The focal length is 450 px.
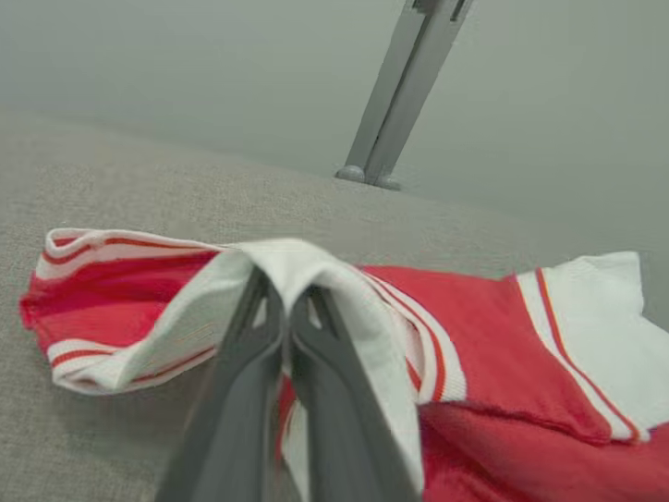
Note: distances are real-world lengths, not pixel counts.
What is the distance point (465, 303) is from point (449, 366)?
4.7 centimetres

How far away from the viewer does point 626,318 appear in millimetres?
263

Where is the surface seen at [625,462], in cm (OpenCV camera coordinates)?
(10.5, 7.7, 17.5)

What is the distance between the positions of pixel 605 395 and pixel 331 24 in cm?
51.1

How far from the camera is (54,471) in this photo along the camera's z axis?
143 mm

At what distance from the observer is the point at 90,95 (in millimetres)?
566

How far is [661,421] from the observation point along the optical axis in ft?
0.682

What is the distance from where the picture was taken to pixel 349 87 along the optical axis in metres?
0.616

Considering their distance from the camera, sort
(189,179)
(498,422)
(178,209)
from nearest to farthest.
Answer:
(498,422) → (178,209) → (189,179)

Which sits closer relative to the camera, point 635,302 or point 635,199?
point 635,302

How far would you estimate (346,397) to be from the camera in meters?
0.068

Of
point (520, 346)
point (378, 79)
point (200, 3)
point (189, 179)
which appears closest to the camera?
point (520, 346)

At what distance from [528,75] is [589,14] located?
9.5 centimetres

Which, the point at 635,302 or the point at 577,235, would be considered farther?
the point at 577,235

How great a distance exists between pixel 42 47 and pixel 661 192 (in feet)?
3.169

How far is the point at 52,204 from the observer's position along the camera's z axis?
23.8 centimetres

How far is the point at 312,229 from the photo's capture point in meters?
0.300

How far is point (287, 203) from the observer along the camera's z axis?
318 mm

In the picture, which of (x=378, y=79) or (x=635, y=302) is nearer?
(x=635, y=302)

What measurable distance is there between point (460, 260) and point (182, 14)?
44.9 centimetres

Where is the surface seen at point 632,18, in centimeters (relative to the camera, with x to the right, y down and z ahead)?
(38.1, -29.8, 61.0)

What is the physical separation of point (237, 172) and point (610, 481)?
0.913 ft

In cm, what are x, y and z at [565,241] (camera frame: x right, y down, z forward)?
(20.0, -0.8, 41.9)
